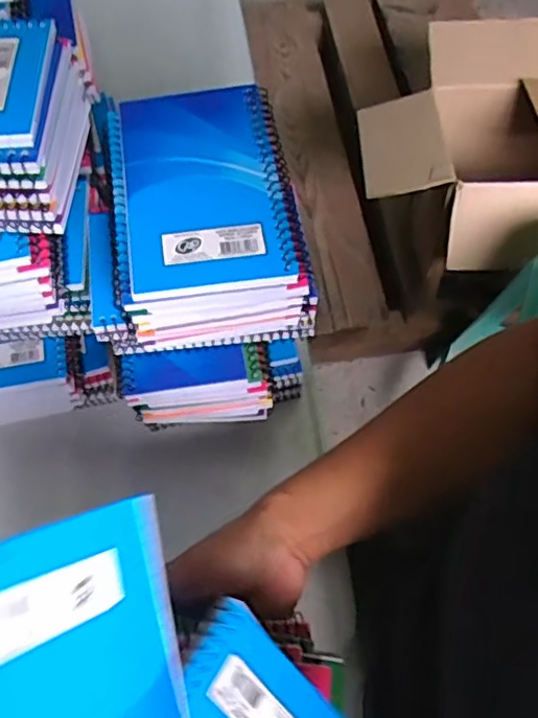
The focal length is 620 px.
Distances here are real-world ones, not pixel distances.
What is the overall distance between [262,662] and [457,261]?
0.876 meters

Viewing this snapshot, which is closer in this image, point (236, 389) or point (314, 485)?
point (314, 485)

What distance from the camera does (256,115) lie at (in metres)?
0.347

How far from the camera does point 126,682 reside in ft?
0.721

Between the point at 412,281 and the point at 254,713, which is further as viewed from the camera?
the point at 412,281

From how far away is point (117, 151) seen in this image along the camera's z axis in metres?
0.339

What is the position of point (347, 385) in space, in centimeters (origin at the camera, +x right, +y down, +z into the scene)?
(17.2, 5.7, 139.9)

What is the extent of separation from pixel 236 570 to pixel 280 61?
1.459 meters

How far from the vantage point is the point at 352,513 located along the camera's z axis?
0.356 m

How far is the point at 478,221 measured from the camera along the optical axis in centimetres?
101.0

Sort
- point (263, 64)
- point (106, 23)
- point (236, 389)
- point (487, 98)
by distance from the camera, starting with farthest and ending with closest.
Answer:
point (263, 64) → point (487, 98) → point (106, 23) → point (236, 389)

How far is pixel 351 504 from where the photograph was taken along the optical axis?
1.169ft

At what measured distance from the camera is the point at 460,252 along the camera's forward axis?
3.376 feet

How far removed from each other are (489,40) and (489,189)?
321 mm

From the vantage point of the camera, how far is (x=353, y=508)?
0.356m

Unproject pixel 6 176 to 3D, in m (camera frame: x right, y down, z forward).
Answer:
(-0.120, -0.084, 0.276)

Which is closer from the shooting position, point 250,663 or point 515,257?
point 250,663

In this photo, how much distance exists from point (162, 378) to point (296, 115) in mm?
1214

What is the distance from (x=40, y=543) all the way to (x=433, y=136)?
3.837 feet

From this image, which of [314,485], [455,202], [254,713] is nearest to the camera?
[254,713]

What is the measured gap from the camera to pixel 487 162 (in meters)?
1.293

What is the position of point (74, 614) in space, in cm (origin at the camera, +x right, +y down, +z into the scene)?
(-6.6, 8.6, 20.9)

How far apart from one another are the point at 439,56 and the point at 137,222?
3.285ft
